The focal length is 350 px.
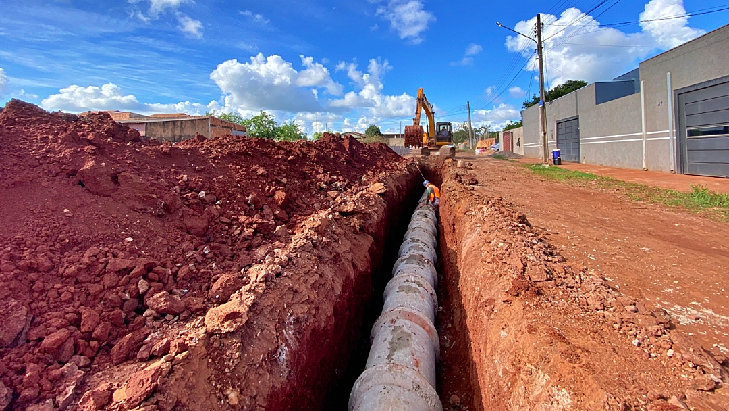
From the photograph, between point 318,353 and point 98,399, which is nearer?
point 98,399

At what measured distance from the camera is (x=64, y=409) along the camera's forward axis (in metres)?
2.08

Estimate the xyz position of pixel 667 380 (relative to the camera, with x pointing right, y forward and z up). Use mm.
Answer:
(2030, 2348, -1167)

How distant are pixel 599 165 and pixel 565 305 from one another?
68.8 feet

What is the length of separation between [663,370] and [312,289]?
3044mm

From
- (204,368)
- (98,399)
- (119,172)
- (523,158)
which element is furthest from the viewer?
(523,158)

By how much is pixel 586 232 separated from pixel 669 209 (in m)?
3.58

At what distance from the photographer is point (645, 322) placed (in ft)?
9.53

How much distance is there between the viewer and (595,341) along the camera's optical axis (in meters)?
2.77

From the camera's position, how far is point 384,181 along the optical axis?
9891 mm

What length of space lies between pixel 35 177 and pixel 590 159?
2507 centimetres

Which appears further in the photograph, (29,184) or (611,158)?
(611,158)

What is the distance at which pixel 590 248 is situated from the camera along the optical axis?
17.4 ft

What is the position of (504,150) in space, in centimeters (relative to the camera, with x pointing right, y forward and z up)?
(1837, 4603, 722)

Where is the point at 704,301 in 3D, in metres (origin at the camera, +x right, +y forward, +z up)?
(3.59, 3.71, -1.02)

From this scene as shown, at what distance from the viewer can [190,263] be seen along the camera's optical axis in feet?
11.8

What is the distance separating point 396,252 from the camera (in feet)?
31.2

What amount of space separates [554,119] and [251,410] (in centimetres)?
3018

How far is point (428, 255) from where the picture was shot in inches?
287

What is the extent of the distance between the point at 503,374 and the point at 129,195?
14.4ft

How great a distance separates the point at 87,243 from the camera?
3264 mm

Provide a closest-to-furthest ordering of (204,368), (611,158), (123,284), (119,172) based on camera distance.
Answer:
(204,368) → (123,284) → (119,172) → (611,158)

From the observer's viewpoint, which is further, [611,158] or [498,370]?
[611,158]
